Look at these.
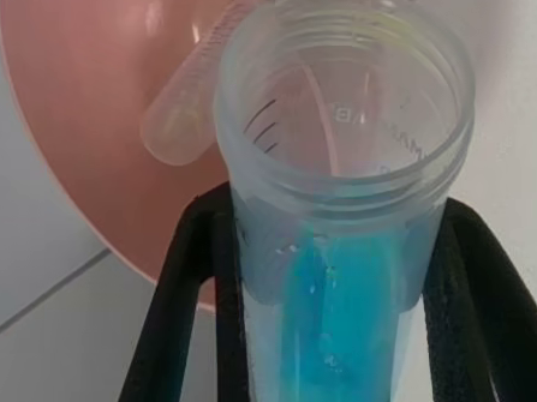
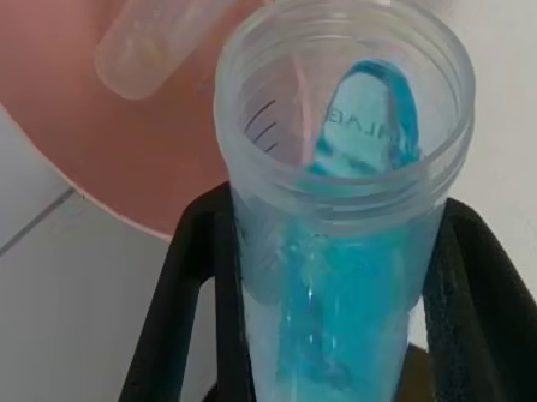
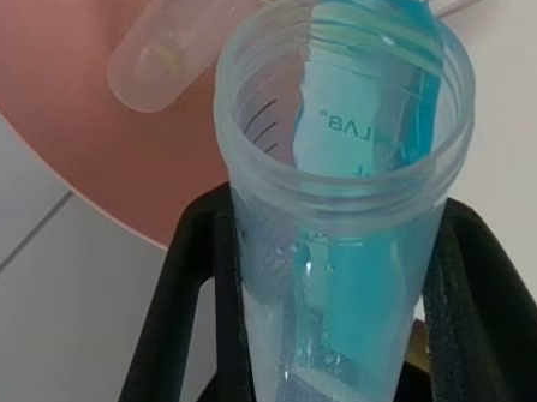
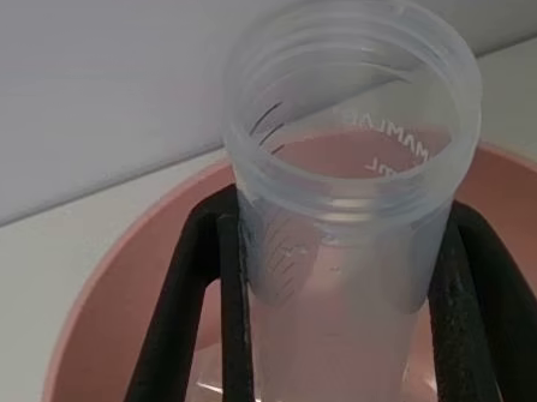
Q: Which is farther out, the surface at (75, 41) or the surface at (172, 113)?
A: The surface at (172, 113)
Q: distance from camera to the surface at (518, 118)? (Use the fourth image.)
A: 0.295 m
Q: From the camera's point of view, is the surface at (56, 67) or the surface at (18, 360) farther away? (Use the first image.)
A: The surface at (18, 360)
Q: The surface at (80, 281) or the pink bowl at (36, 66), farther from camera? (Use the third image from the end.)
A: The surface at (80, 281)
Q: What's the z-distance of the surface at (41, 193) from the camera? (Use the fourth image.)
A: 0.290 m
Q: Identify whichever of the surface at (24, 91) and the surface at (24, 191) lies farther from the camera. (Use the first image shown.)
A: The surface at (24, 191)
